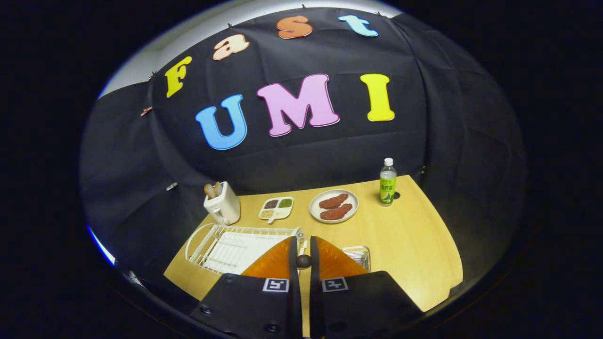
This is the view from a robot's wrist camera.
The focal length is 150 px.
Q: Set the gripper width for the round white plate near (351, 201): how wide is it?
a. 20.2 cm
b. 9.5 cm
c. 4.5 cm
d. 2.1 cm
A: a
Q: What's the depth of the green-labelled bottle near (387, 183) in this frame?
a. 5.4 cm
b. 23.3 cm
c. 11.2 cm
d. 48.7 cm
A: d
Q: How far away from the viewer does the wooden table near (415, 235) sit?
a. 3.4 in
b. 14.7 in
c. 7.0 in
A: b
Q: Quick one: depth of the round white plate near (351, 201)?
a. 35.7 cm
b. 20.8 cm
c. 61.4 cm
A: c
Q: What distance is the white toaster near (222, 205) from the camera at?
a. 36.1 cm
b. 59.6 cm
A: b
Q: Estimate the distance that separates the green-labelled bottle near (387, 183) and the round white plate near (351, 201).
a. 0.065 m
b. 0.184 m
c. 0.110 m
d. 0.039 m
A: b
